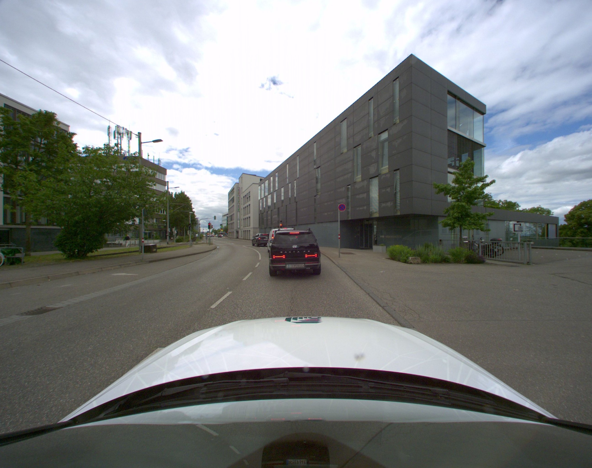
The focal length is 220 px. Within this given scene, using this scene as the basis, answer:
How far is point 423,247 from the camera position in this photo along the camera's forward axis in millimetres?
13011

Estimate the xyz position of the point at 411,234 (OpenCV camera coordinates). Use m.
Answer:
(9.20, 0.11, 18.26)

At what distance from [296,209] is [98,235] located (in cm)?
2209

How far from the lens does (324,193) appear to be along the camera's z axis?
24741 millimetres

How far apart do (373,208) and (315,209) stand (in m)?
9.82

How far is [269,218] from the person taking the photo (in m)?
43.4

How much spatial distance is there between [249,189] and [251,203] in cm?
453

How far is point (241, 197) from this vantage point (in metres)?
72.6

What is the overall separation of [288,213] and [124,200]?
23812 mm

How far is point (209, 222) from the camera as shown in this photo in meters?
32.1

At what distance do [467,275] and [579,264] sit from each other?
337 inches

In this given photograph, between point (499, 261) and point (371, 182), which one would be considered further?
point (371, 182)

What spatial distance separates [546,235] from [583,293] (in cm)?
3674

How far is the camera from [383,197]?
16793mm

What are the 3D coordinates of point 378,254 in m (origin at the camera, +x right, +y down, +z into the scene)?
(5.15, 1.42, 14.61)

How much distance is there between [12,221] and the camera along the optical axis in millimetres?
19841

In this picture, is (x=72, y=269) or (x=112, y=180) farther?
(x=112, y=180)

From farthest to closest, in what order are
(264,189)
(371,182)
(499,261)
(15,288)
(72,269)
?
(264,189), (371,182), (499,261), (72,269), (15,288)

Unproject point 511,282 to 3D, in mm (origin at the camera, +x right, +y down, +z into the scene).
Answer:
(6186, 1436, 6487)

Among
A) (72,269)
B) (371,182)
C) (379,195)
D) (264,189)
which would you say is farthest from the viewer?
(264,189)

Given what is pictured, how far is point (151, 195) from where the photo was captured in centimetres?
1381

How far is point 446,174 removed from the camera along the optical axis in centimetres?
1662

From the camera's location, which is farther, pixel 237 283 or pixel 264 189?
pixel 264 189
